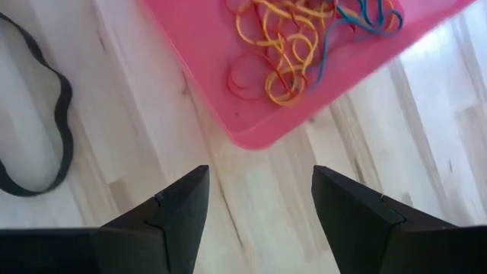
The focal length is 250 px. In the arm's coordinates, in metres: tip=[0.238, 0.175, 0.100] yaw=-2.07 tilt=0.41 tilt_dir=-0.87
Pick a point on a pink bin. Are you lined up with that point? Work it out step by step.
Pink bin: pixel (195, 23)
Spot straight below the gripper: (234, 160)
Gap right in the image ≈ -0.036 m
Gap up in the image ≈ 0.120 m
Image right, in the arm's axes = (cos(yaw), sin(yaw)) = (cos(-2.07), sin(-2.07)) = (-0.479, -0.878)
Image up, in the arm's axes = (-sin(yaw), cos(yaw)) = (0.878, -0.479)
Move = gap right * image right + gap up * image up = -0.036 * (-0.479, -0.878) + 0.120 * (0.878, -0.479) = (0.123, -0.026) m
Target = tip + move = (0.238, 0.175) + (0.123, -0.026) = (0.361, 0.149) m
Distance to move = sqrt(0.123^2 + (-0.026)^2) = 0.126 m
Lined up (within 0.02 m)? 0.126 >= 0.02, so no
